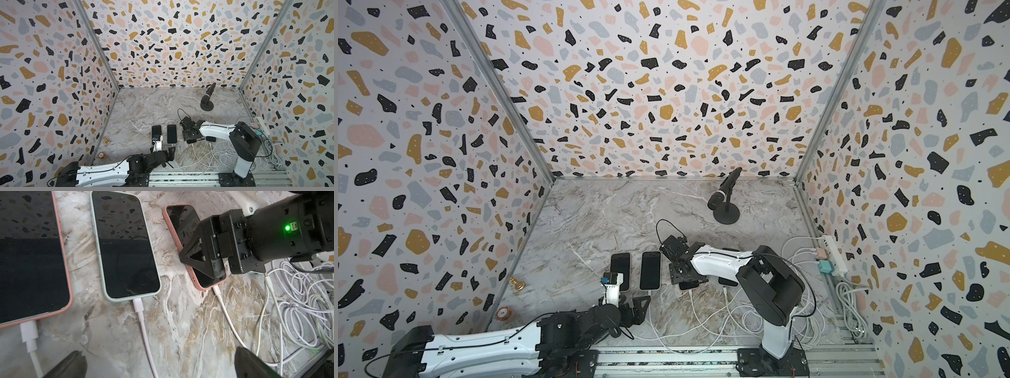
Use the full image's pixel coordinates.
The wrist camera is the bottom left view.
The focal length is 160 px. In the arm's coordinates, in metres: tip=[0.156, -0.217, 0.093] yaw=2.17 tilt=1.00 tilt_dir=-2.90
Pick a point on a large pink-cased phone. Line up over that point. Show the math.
Large pink-cased phone: pixel (13, 248)
Where the gripper would land: (121, 353)
Gap right in the picture ≈ -0.112 m
Gap up in the picture ≈ 0.084 m
Picture right, in the arm's axes = (cos(yaw), sin(yaw)) = (cos(2.17), sin(2.17)) = (-0.564, 0.826)
Picture up, in the arm's axes = (-sin(yaw), cos(yaw)) = (-0.826, -0.564)
Move = gap right · picture right + gap up · picture up = -0.112 · (-0.564, 0.826) + 0.084 · (-0.826, -0.564) = (-0.006, -0.140) m
Goal = tip + move = (0.156, -0.217) + (-0.006, -0.140) = (0.150, -0.357) m
Length of the move = √((-0.006)² + (-0.140)²) = 0.140 m
Lined up to begin with (within 0.02 m)? 0.140 ≥ 0.02, so no
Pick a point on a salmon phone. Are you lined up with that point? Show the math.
Salmon phone: pixel (183, 221)
Where the gripper would land: (121, 353)
Gap right in the picture ≈ 0.083 m
Gap up in the picture ≈ 0.189 m
Picture right, in the arm's axes = (cos(yaw), sin(yaw)) = (cos(2.17), sin(2.17)) = (-0.564, 0.826)
Picture up, in the arm's axes = (-sin(yaw), cos(yaw)) = (-0.826, -0.564)
Move = gap right · picture right + gap up · picture up = 0.083 · (-0.564, 0.826) + 0.189 · (-0.826, -0.564) = (-0.203, -0.038) m
Goal = tip + move = (0.156, -0.217) + (-0.203, -0.038) = (-0.047, -0.255) m
Length of the move = √((-0.203)² + (-0.038)²) = 0.207 m
Lined up (within 0.02 m)? 0.207 ≥ 0.02, so no
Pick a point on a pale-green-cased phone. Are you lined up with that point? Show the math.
Pale-green-cased phone: pixel (124, 242)
Where the gripper would land: (121, 353)
Gap right in the picture ≈ -0.011 m
Gap up in the picture ≈ 0.120 m
Picture right, in the arm's axes = (cos(yaw), sin(yaw)) = (cos(2.17), sin(2.17)) = (-0.564, 0.826)
Picture up, in the arm's axes = (-sin(yaw), cos(yaw)) = (-0.826, -0.564)
Move = gap right · picture right + gap up · picture up = -0.011 · (-0.564, 0.826) + 0.120 · (-0.826, -0.564) = (-0.093, -0.077) m
Goal = tip + move = (0.156, -0.217) + (-0.093, -0.077) = (0.063, -0.294) m
Length of the move = √((-0.093)² + (-0.077)²) = 0.121 m
Lined up (within 0.02 m)? 0.121 ≥ 0.02, so no
